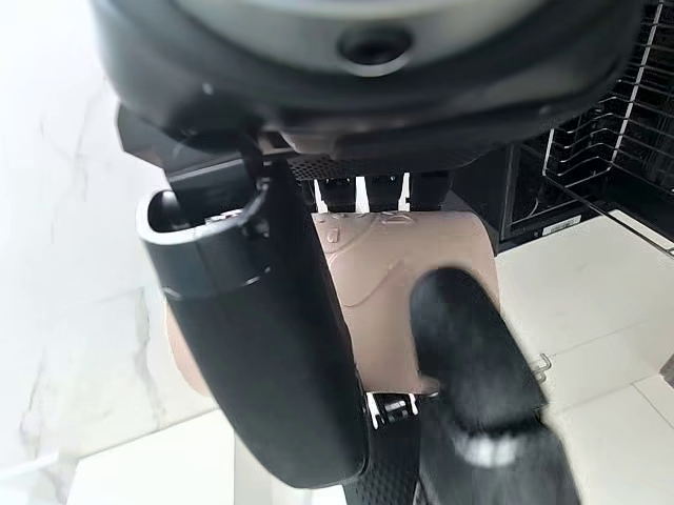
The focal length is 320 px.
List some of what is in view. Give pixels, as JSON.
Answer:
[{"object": "cup", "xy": [422, 254]}]

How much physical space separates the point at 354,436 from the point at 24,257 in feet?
2.700

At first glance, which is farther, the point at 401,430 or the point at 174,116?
the point at 401,430

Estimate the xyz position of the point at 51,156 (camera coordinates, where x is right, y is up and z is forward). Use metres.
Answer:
(-0.485, 0.183, 0.540)

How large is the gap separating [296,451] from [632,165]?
1.862 feet

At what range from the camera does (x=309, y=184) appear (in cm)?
11.3

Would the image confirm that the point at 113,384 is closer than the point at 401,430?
No

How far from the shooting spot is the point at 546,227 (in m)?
0.475

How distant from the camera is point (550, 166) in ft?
1.387

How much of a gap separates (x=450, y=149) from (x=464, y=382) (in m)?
0.057

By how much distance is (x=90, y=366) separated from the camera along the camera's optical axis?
81.2cm

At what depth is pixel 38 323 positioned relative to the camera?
2.341 ft

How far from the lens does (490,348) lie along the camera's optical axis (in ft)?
0.267

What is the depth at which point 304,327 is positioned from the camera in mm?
69

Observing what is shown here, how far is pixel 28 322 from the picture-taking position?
2.322 feet

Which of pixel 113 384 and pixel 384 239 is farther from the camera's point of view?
pixel 113 384

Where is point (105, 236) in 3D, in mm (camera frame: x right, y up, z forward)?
(-456, 54, 631)
